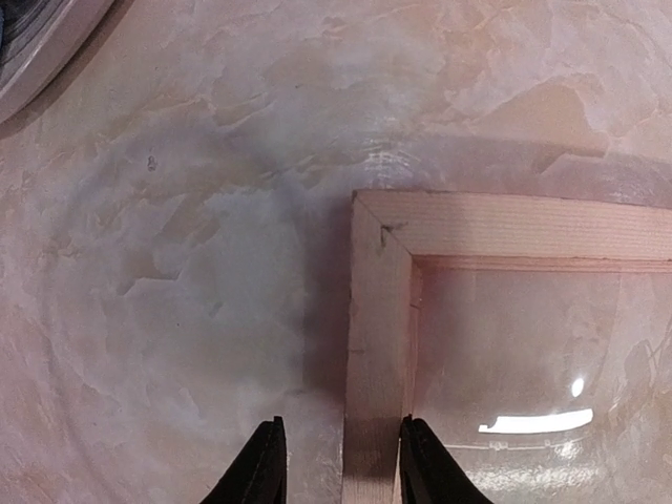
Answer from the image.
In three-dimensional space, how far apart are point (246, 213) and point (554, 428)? 0.129 metres.
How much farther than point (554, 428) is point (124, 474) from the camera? 0.024 metres.
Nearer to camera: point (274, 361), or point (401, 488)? Point (401, 488).
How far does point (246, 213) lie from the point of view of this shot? 0.114 metres.
